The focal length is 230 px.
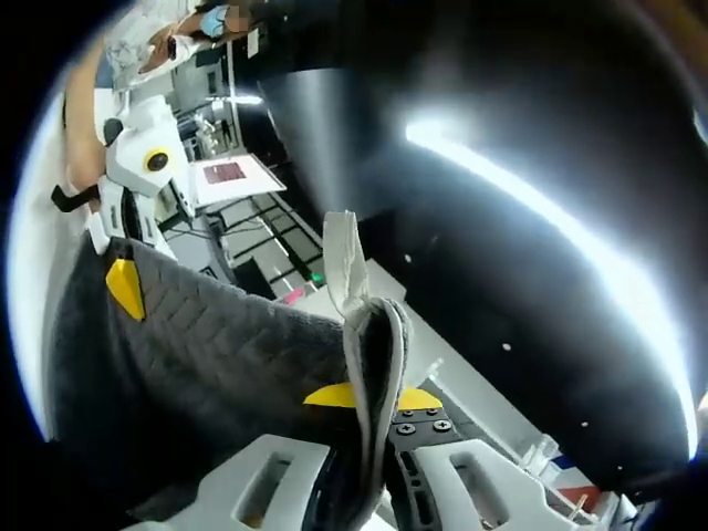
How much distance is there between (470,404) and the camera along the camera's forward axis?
2.363m

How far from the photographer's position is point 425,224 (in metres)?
2.437

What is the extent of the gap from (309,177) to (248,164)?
250 millimetres

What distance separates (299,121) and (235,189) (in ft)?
0.904

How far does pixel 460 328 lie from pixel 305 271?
2687 millimetres

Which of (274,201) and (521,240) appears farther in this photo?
(274,201)

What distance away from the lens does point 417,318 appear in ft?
10.179

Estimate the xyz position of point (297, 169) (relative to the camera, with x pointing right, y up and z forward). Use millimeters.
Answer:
(-188, 284, 556)

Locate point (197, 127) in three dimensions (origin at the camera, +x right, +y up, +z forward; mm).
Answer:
(-2816, 2462, 2489)

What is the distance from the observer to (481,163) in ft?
4.721

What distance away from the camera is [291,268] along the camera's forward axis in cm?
400.9

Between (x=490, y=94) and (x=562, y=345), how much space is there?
7.635ft

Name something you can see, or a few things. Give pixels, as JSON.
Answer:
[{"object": "towel", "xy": [210, 355]}]

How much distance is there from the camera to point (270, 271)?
3.930m

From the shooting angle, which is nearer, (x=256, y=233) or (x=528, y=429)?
(x=528, y=429)

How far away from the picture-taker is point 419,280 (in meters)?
2.908

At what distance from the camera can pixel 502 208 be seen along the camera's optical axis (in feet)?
5.562

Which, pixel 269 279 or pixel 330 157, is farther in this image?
pixel 269 279
